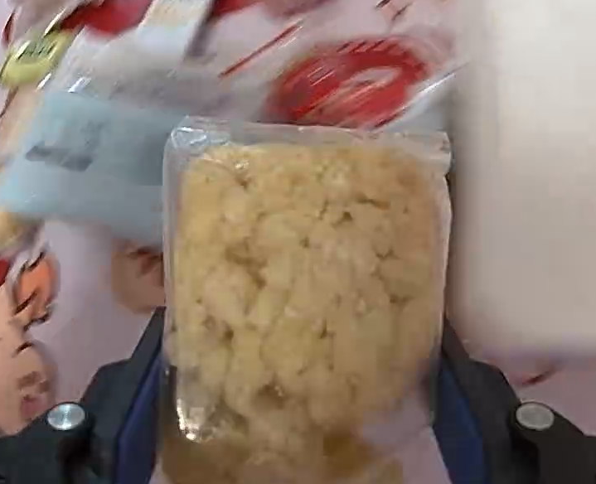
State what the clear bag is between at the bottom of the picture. The clear bag is between the two gripper jaws.
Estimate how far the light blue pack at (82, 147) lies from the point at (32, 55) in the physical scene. roughly 5.6 inches
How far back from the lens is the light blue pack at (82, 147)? roughly 10.1 inches
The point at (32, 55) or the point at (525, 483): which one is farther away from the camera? the point at (32, 55)
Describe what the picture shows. A gripper with black and blue jaws is around a clear bag of pale yellow chunks, above a pink patterned surface with other packets and a white object nearby.
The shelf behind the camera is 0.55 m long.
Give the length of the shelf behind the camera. 0.55 m
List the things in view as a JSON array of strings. ["clear bag of pale yellow chunks", "light blue packet", "clear packaging with a red mark", "blurry white object", "pink patterned surface", "black and blue gripper jaws"]
